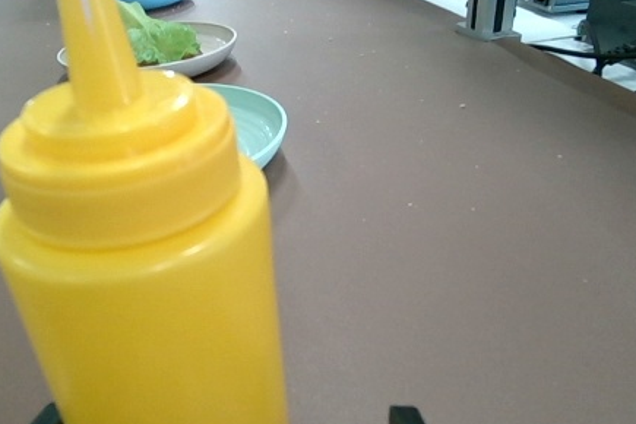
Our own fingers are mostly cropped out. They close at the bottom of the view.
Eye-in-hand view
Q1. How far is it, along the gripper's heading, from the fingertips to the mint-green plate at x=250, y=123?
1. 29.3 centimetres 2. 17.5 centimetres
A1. 1. 29.3 centimetres

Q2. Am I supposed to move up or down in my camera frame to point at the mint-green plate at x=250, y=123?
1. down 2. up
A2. 2. up

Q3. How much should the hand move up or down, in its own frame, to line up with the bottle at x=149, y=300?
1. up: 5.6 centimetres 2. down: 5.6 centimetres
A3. 1. up: 5.6 centimetres

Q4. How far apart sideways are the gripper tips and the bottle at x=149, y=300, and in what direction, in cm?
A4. left: 0.9 centimetres

